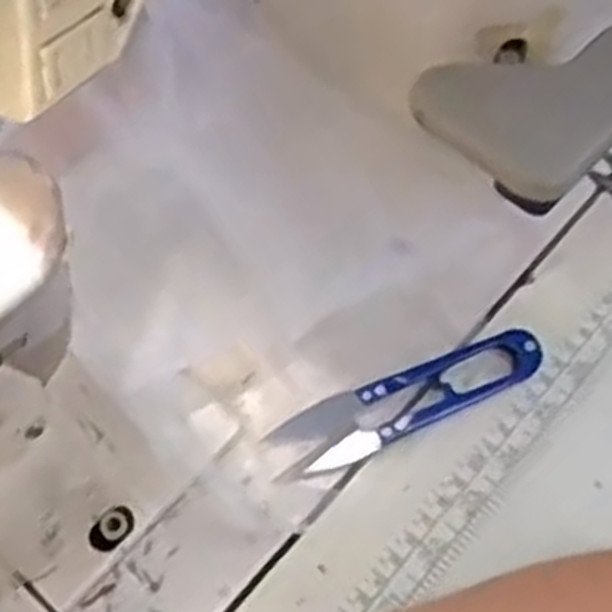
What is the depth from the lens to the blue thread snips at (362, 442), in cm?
45.8
